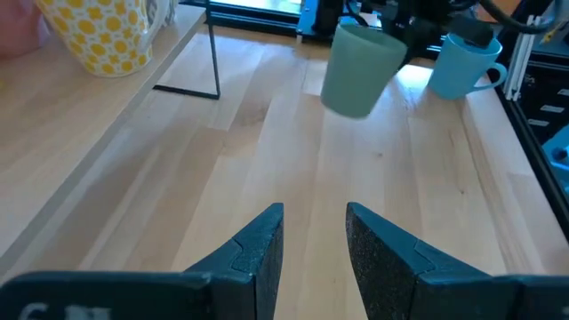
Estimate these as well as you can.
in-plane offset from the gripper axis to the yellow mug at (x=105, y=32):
16 cm to the left and 8 cm up.
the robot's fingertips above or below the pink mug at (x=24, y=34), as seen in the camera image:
Below.
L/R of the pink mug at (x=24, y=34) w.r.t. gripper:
Left.
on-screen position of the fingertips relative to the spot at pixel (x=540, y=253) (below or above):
Above.
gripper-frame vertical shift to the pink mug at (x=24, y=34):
8 cm up.
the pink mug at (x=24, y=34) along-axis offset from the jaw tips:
20 cm.
